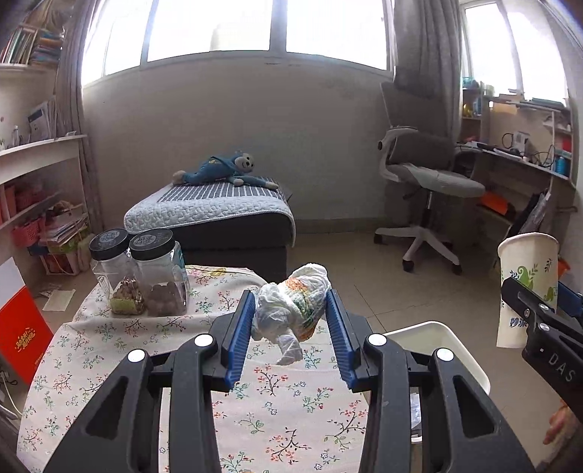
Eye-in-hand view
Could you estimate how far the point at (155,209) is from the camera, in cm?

64.4

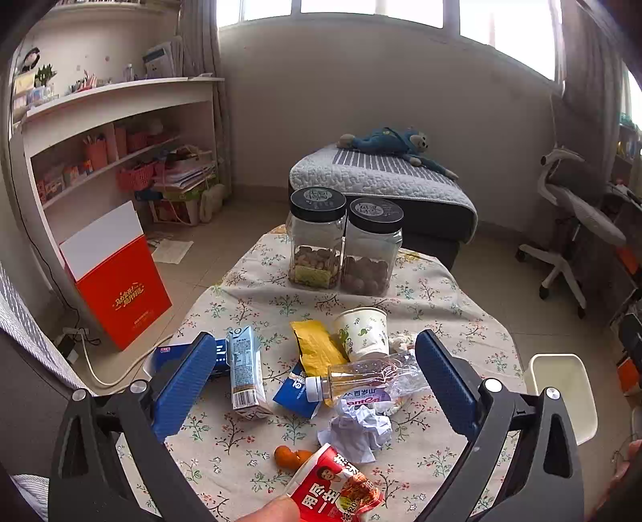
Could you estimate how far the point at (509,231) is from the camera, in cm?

116.7

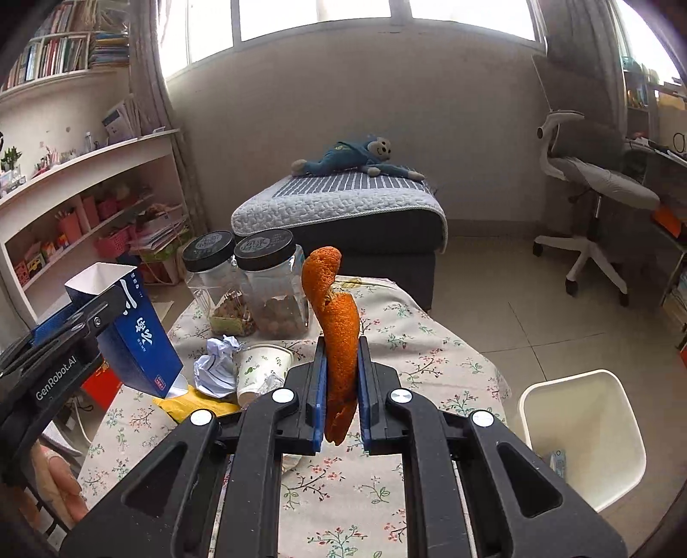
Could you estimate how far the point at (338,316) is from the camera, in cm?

10.7

